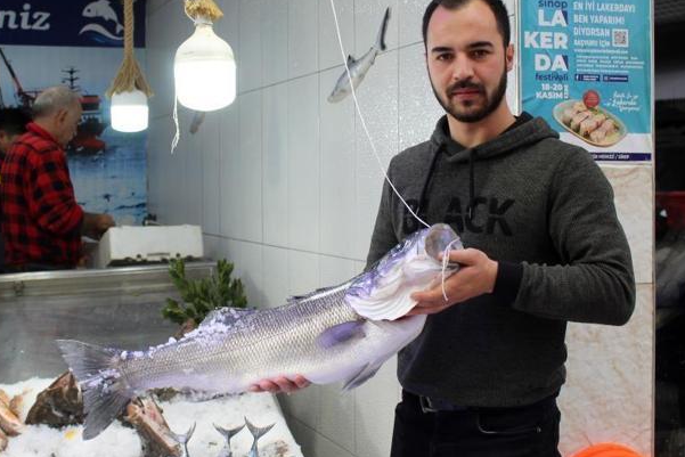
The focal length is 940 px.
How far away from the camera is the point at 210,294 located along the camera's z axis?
4988 mm

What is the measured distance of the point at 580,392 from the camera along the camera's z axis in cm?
325

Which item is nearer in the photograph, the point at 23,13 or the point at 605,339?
the point at 605,339

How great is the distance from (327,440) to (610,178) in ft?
7.16

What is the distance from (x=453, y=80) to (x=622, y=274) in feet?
1.98

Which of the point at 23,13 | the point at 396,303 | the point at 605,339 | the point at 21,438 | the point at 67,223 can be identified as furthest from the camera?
the point at 23,13

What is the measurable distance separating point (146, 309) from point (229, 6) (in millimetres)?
2142

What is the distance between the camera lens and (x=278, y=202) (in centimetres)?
531

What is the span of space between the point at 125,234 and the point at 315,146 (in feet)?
5.17

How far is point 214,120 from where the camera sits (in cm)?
658

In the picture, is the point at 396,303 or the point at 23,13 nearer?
the point at 396,303

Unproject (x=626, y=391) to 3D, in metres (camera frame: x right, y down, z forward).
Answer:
(0.98, 0.57, 3.32)

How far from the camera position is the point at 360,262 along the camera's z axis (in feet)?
14.1

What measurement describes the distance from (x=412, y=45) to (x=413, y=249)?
1.88m

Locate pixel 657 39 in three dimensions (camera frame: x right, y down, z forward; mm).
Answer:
(1121, -675, 3383)

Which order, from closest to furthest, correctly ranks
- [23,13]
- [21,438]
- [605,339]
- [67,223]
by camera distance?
[605,339] < [21,438] < [67,223] < [23,13]

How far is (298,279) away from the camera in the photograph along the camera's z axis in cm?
502

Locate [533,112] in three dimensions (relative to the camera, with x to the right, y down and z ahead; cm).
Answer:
(64, -39, 316)

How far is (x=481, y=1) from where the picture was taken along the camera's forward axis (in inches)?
90.0

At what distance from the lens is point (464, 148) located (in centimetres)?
238

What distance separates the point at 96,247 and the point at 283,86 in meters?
2.12

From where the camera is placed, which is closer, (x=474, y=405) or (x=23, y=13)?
(x=474, y=405)

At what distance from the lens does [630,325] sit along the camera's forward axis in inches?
130
